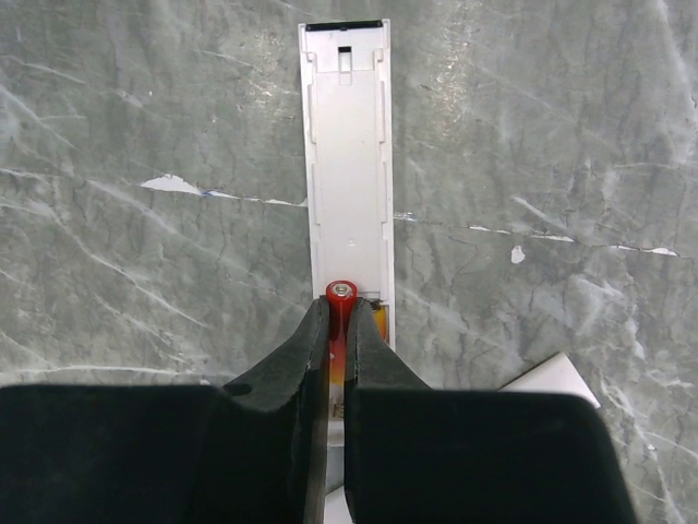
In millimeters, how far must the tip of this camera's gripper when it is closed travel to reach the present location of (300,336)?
41

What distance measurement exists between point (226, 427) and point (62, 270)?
17.4 centimetres

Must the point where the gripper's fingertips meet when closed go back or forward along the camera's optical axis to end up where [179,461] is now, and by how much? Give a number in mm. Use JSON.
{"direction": "back", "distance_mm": 113}

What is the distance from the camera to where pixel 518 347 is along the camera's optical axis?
0.18m

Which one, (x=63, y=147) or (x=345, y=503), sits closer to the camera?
(x=63, y=147)

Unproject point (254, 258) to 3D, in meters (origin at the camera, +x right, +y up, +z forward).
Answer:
(-0.041, 0.001, 0.174)

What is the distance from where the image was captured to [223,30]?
157 millimetres

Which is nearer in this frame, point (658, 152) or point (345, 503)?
point (658, 152)

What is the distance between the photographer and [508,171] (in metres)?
0.16

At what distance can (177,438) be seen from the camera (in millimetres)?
35

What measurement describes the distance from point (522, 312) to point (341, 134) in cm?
10.1

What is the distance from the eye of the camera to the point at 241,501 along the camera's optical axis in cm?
5.3

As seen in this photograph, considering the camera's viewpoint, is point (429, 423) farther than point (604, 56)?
No

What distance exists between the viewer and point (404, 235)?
0.556ft

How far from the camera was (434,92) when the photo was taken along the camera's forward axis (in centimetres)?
15.8

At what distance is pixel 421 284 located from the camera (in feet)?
0.57

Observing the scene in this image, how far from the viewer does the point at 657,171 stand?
161 millimetres

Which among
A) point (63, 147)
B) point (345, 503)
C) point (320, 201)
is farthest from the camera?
point (345, 503)

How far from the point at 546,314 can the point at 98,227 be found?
186 mm

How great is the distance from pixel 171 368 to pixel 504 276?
0.14 meters

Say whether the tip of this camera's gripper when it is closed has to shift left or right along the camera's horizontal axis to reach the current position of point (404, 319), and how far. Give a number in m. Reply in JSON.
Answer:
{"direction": "right", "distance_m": 0.025}

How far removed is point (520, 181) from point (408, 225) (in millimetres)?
46

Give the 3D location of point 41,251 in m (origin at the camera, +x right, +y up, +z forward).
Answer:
(-0.131, 0.003, 0.177)

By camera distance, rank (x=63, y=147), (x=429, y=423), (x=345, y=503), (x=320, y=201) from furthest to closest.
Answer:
(x=345, y=503), (x=63, y=147), (x=320, y=201), (x=429, y=423)

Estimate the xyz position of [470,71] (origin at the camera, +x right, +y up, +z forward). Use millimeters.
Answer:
(42, 69, 156)

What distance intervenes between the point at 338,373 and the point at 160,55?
13.5 cm

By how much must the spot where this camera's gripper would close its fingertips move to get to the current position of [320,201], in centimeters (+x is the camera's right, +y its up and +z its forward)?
(-0.7, 3.8, -0.2)
